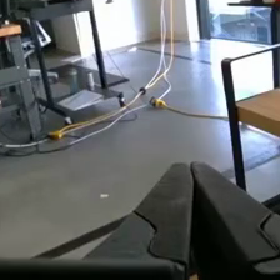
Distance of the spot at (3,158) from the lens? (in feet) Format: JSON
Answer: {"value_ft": 9.1}
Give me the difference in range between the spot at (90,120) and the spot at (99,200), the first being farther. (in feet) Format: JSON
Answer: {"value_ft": 3.0}
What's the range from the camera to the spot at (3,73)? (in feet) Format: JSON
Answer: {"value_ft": 8.9}
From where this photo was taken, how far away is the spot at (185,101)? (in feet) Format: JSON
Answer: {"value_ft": 10.4}
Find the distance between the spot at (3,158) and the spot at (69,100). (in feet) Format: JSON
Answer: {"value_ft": 2.3}
